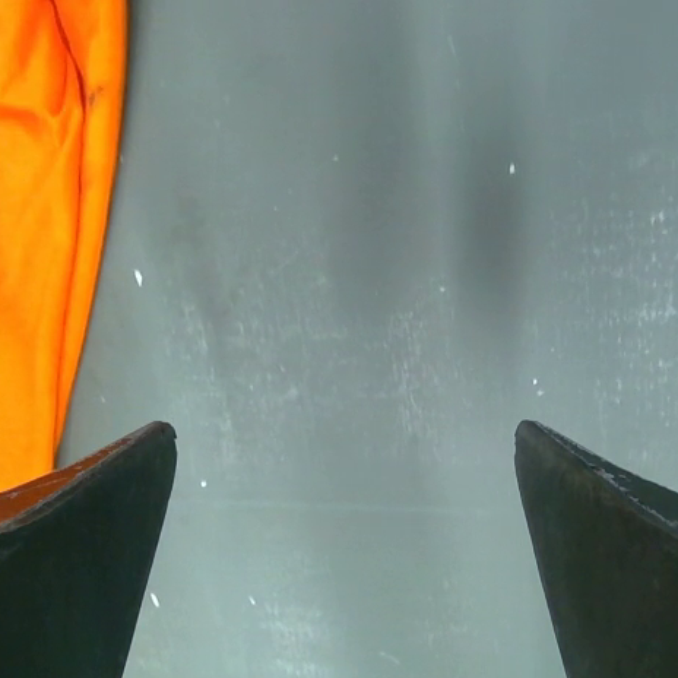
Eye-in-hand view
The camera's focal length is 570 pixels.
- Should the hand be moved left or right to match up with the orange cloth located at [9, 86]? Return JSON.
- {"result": "left"}
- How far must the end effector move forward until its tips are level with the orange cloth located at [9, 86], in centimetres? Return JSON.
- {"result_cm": 14.7}
